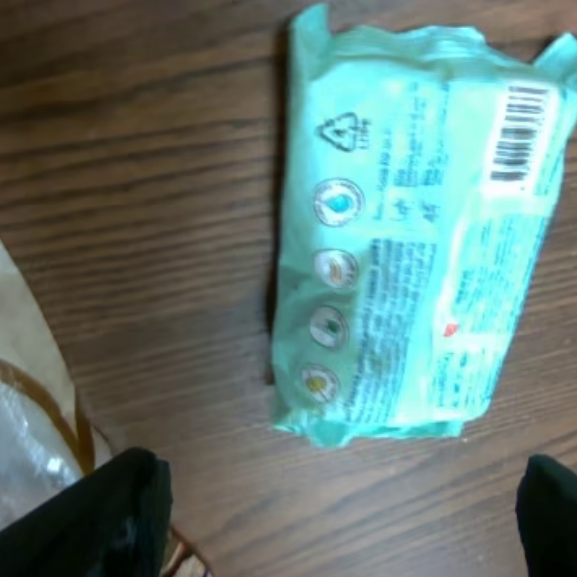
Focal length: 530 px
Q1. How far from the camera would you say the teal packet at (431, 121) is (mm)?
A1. The camera is 126 millimetres from the teal packet at (431, 121).

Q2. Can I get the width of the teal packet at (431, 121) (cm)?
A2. The teal packet at (431, 121): about 7.4 centimetres.

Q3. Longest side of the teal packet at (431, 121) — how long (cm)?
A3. Best guess, 12.2 centimetres.

